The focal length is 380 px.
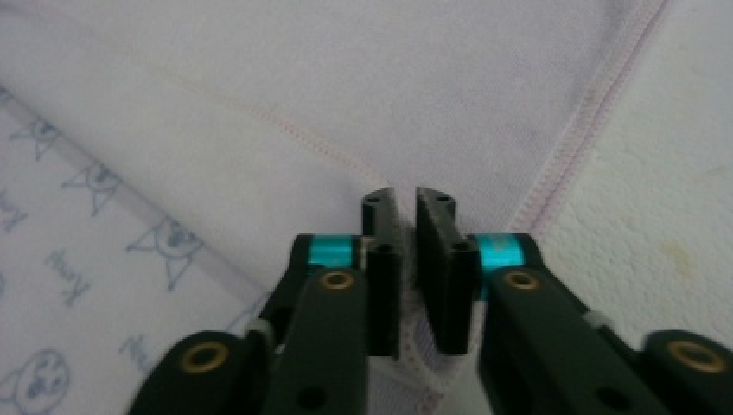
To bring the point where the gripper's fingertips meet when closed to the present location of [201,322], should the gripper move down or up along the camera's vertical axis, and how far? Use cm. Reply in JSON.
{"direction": "down", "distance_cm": 2.6}

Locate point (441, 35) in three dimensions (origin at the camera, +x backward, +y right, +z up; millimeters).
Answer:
(-160, 32, 73)

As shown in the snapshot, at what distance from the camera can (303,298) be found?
6.3cm

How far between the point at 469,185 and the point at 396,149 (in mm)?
26

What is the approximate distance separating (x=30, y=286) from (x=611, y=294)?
0.194 metres

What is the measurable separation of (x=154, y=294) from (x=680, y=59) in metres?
0.199

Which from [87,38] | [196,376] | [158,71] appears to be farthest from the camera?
[87,38]

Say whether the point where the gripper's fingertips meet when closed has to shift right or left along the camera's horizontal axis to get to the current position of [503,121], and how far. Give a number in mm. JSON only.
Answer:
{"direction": "right", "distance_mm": 41}

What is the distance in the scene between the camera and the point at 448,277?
0.248 feet

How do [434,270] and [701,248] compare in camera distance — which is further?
[701,248]

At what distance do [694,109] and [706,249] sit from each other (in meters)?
0.051

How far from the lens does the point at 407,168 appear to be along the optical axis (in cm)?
11.7

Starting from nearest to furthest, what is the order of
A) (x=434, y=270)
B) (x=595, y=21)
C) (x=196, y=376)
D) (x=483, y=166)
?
1. (x=196, y=376)
2. (x=434, y=270)
3. (x=483, y=166)
4. (x=595, y=21)

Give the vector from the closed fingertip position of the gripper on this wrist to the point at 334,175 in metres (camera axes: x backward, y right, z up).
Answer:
(-0.012, -0.019, 0.017)

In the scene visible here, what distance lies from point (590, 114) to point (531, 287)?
0.095 meters

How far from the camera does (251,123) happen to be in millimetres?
153

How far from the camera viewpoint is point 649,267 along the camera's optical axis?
0.349ft

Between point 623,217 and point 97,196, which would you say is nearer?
point 623,217

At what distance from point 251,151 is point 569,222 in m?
0.113

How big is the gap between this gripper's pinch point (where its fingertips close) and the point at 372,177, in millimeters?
19

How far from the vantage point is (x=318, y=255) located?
8.0 centimetres

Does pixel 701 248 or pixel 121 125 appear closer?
pixel 701 248

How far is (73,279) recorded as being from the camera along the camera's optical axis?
5.15 inches

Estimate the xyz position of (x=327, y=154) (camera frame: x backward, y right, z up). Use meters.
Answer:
(-0.131, -0.013, 0.018)

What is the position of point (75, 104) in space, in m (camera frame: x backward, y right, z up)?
(-0.181, -0.141, 0.050)

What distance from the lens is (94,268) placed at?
0.429ft

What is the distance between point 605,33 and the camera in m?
0.148
